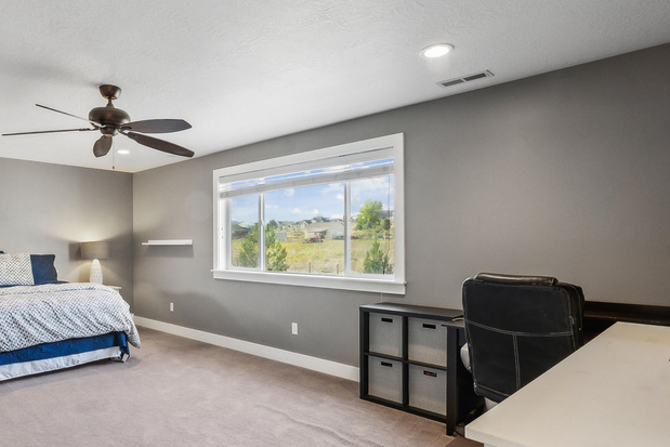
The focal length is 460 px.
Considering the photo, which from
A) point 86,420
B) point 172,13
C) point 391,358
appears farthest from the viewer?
point 391,358

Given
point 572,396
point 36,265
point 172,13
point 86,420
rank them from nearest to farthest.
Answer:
point 572,396 → point 172,13 → point 86,420 → point 36,265

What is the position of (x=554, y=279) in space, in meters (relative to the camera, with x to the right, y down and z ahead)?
(0.94, 0.26, 2.23)

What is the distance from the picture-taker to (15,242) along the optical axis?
5.34 metres

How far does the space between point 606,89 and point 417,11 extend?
1.45 meters

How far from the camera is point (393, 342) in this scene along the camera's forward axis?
139 inches

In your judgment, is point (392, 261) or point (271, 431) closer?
point (271, 431)

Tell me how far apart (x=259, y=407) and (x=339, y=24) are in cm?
256

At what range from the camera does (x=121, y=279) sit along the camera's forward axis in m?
6.45

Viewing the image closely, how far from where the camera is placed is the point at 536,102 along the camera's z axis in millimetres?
3398

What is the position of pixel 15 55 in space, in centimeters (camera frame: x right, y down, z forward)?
(-188, -99, 251)

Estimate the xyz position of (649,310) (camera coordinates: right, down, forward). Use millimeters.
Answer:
(1742, 508, 2963)

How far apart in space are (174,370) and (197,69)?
2753 millimetres

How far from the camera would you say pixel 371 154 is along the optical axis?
4.15 meters

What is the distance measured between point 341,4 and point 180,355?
12.7 feet

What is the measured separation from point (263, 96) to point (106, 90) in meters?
1.13

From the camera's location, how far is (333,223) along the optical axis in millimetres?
4457

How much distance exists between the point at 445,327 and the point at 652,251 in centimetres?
121

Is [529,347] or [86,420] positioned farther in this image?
[86,420]

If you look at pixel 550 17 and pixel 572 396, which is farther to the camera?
pixel 550 17

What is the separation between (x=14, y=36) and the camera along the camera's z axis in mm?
2289

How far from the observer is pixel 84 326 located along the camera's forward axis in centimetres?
406

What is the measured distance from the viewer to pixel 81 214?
6.03 meters
